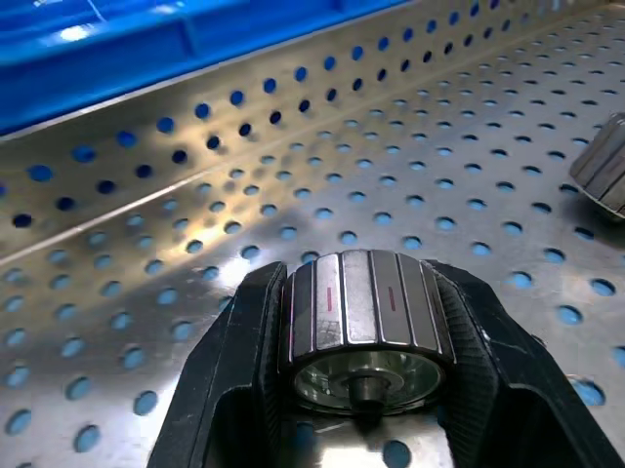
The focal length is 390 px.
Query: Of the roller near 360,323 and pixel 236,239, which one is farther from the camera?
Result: The farther one is pixel 236,239.
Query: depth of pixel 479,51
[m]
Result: Looks like 0.219m.
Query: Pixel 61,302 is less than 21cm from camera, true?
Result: Yes.
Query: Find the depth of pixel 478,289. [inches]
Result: Estimated at 3.1in.
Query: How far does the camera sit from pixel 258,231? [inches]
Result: Estimated at 5.5in.
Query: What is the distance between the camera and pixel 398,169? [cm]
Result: Depth: 15.7cm.
